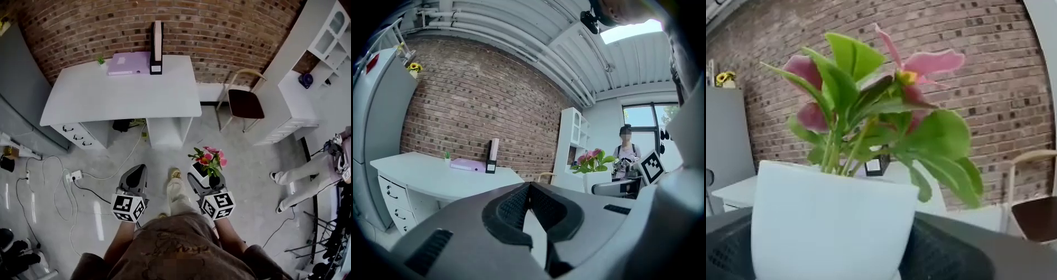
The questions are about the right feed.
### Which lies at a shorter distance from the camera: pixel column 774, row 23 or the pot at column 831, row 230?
pot at column 831, row 230

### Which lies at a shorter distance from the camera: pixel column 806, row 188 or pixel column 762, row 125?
pixel column 806, row 188

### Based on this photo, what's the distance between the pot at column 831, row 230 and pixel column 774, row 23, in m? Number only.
1.703

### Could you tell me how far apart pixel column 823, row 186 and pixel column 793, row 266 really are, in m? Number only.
0.041

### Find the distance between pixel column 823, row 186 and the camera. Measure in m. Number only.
0.062

